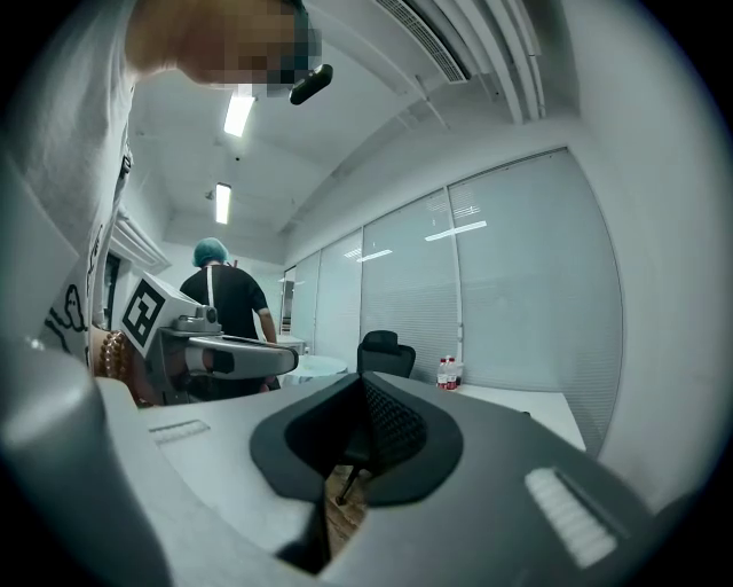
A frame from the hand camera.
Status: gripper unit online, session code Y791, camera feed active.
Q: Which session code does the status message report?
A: Y791
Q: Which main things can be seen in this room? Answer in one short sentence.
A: In view are a gripper, people, a chair, tables, bottles, glass panels and ceiling lights.
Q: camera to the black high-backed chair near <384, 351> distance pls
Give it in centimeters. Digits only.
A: 131
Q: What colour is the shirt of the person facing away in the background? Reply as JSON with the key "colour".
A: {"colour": "black"}
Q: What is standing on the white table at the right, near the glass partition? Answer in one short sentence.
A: Small bottles are standing on that table.
